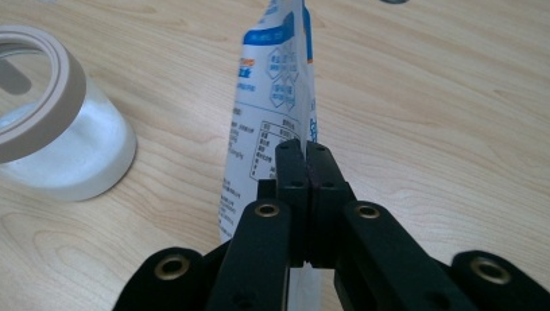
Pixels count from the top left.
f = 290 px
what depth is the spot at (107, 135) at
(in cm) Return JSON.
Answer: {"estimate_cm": 19}
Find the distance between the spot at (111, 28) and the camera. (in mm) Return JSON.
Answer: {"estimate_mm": 287}
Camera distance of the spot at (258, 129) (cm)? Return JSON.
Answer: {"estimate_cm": 14}
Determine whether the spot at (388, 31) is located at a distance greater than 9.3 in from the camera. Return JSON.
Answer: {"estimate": true}
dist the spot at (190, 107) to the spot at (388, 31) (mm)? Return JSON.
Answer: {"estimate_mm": 211}
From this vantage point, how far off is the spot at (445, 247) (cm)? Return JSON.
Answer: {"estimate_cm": 21}
